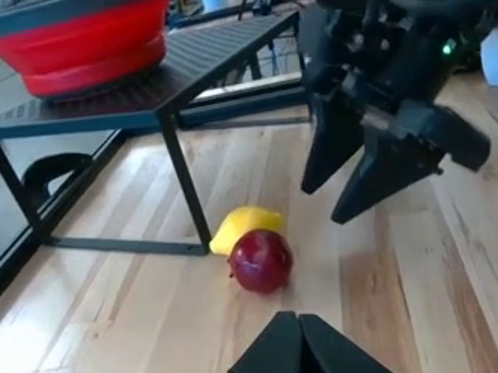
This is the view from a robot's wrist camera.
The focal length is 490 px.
Find the left/right offset of the red fruit at 259,260 relative to the tips of the gripper. I need it in metres. Answer in a sentence.
Laterally, the red fruit at 259,260 lies away from the gripper tips by 0.007m to the left.
How far must the jaws travel forward to reach the level of the red fruit at 259,260 in metres? Answer in a sentence.
Only counting the approach direction, the red fruit at 259,260 is forward of the fingertip plane by 0.239m.
